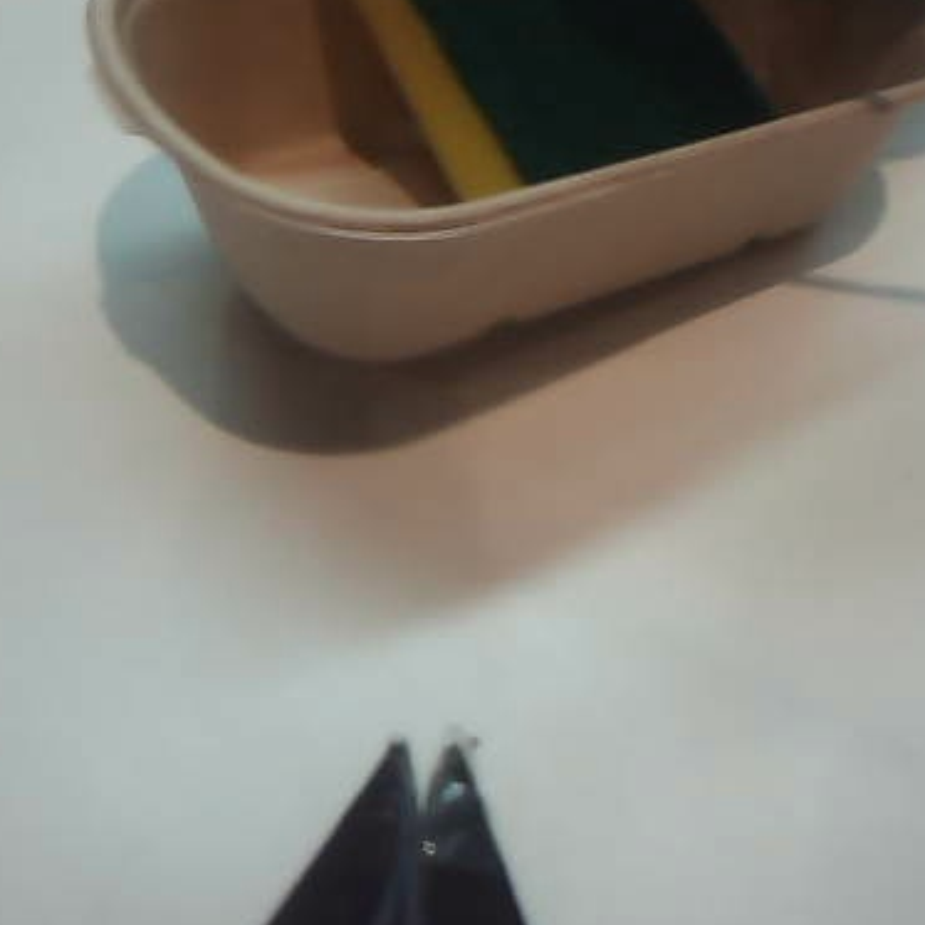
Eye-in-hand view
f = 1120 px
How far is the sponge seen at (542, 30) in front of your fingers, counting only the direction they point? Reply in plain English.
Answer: The remaining forward travel before the fingers are even with the sponge seen at (542, 30) is 0.182 metres.
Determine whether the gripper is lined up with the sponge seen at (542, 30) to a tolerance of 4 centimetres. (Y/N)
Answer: Y
